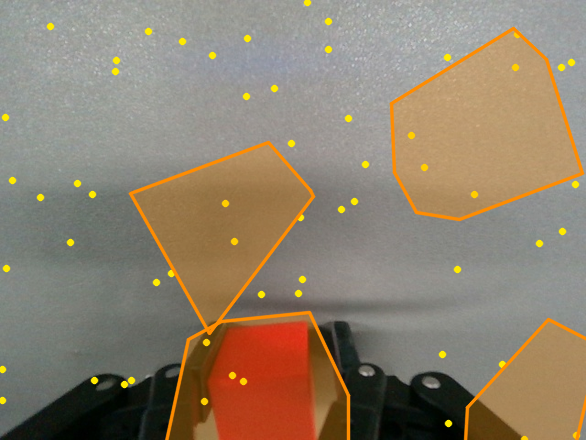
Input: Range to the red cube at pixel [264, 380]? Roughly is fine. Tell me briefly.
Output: Somewhere near 12 cm.
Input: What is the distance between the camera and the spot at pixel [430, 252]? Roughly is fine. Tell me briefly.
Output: About 15 cm from the camera.
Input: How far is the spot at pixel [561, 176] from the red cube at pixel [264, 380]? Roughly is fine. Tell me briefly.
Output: ~14 cm
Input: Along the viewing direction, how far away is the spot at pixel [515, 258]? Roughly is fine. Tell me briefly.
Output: Looks like 15 cm.
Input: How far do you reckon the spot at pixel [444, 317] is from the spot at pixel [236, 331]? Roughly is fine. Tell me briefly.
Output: Best guess: 9 cm.
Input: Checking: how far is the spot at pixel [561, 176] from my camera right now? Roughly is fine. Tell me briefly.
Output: It's roughly 14 cm from the lens.
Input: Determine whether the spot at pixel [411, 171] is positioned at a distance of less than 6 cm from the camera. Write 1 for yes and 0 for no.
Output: 0
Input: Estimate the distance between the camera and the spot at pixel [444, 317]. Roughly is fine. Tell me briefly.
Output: Depth: 15 cm.
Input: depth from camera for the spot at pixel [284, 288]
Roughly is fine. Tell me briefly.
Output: Around 15 cm.
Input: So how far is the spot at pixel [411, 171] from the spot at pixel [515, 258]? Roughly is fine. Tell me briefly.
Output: approx 6 cm
